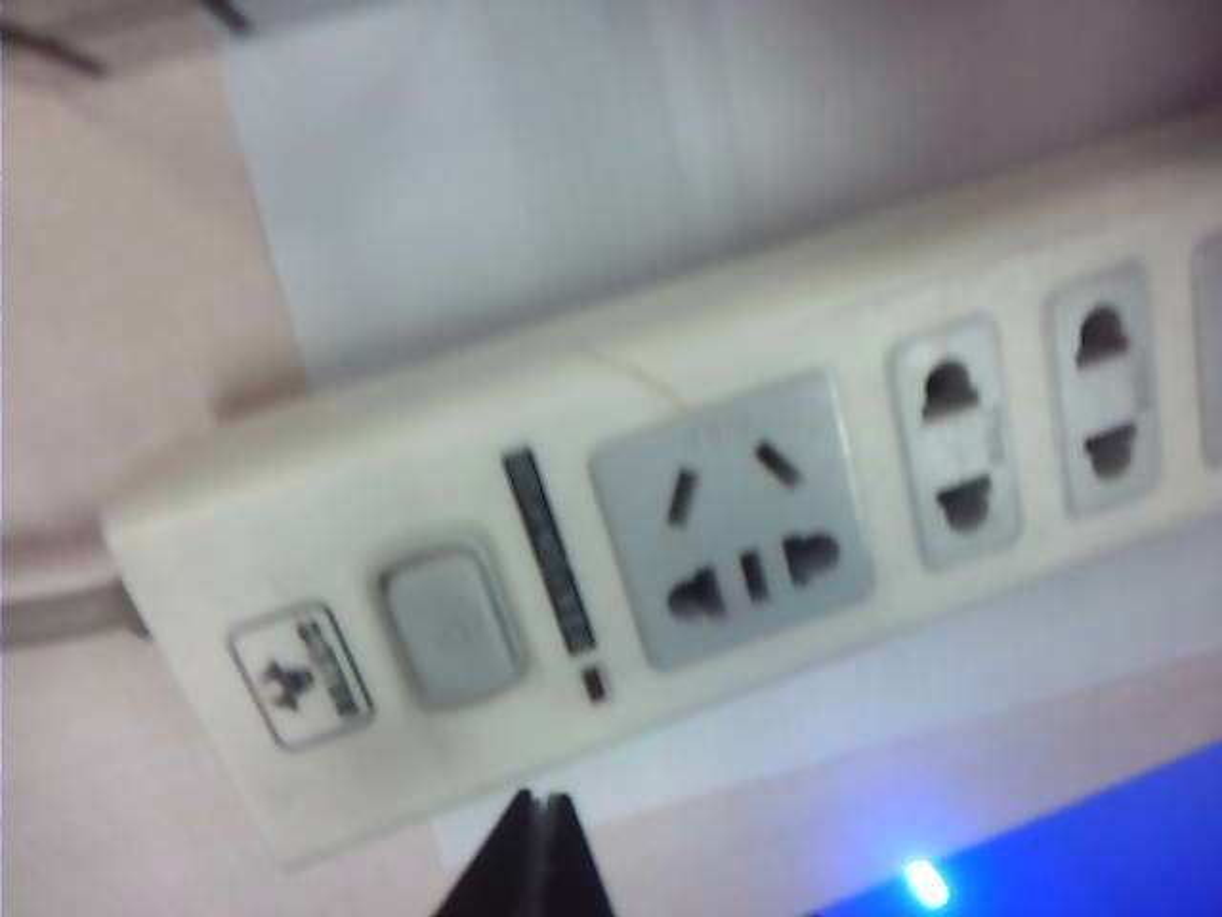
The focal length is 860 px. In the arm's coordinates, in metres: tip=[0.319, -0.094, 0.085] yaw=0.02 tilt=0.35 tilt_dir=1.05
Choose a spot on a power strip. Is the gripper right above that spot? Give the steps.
Power strip: at (422, 583)
Spot straight below the gripper: (528, 706)
Error right in the image ≈ -0.013 m
Error up in the image ≈ 0.018 m
Image right, in the arm's axes = (cos(yaw), sin(yaw)) = (cos(0.02), sin(0.02)) = (1.000, 0.020)
Image up, in the arm's axes = (-sin(yaw), cos(yaw)) = (-0.020, 1.000)
Move = error right · image right + error up · image up = -0.013 · (1.000, 0.020) + 0.018 · (-0.020, 1.000) = (-0.013, 0.018) m
Goal = tip + move = (0.319, -0.094) + (-0.013, 0.018) = (0.306, -0.076) m
Length of the move = √((-0.013)² + 0.018²) = 0.022 m
Lined up (within 0.02 m)? 0.022 ≥ 0.02, so no
